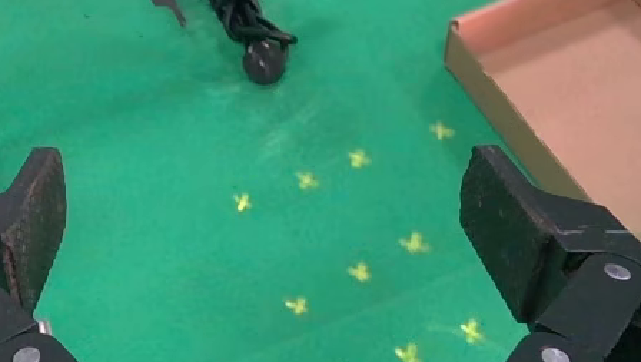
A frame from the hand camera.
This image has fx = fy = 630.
**Question:** From the camera, how far is the surface at (122, 72)?
a: 52.2 cm
b: 25.8 cm
**Answer:** a

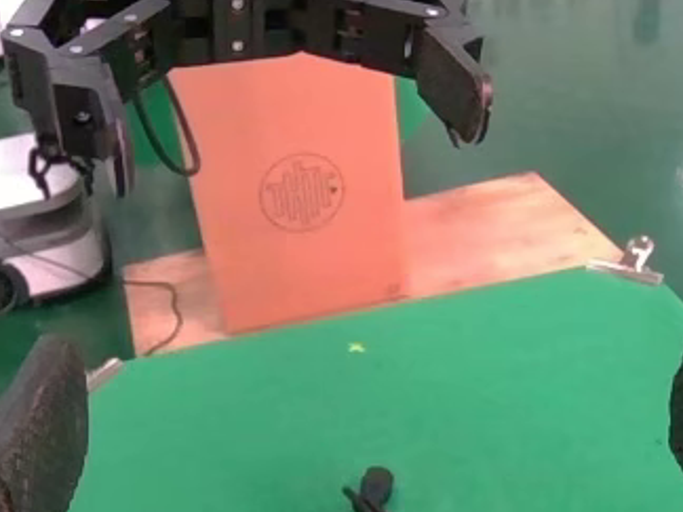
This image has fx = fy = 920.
**Question:** From the camera, how far is the surface at (323, 175)?
a: 81.4 cm
b: 154.8 cm
c: 294.5 cm
**Answer:** b

